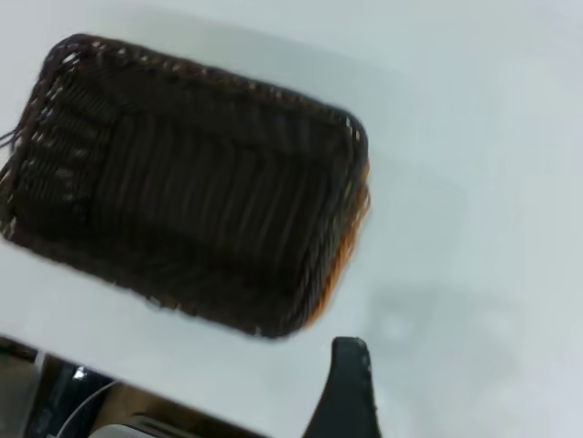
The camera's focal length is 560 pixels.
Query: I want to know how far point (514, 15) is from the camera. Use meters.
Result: about 0.567 m
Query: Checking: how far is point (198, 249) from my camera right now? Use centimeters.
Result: about 57.7 cm
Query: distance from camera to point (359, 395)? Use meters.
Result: about 0.099 m
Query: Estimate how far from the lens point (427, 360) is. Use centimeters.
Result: about 54.7 cm
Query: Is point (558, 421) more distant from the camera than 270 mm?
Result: yes
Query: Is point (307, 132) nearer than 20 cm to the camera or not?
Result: no
